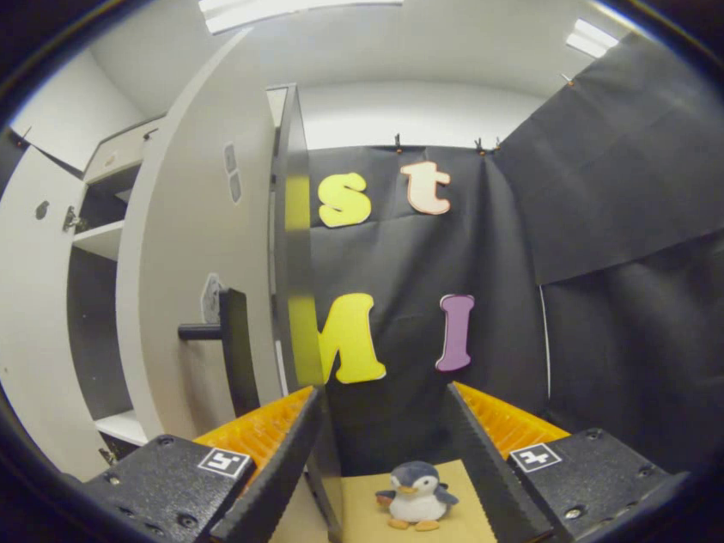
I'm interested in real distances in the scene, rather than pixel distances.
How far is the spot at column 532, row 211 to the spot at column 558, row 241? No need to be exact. Approx. 18 cm.
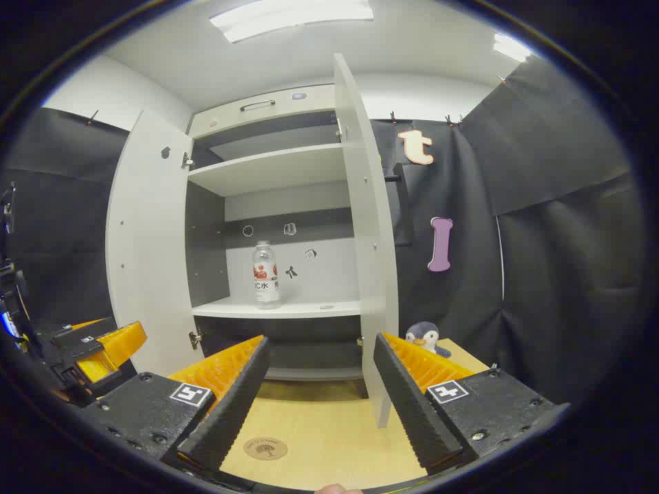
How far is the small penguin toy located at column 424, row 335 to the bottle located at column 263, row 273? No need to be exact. Approx. 54 cm.
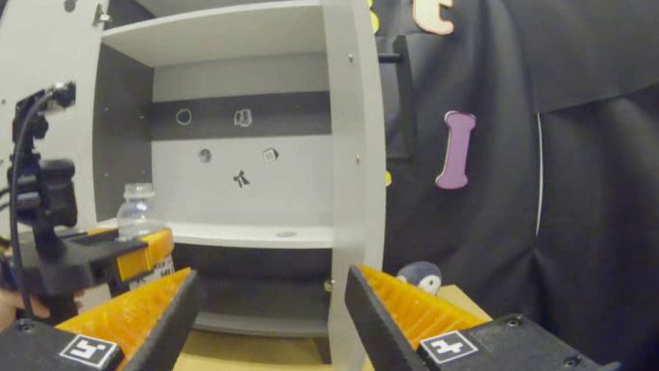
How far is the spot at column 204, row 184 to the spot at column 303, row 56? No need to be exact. Approx. 46 cm.
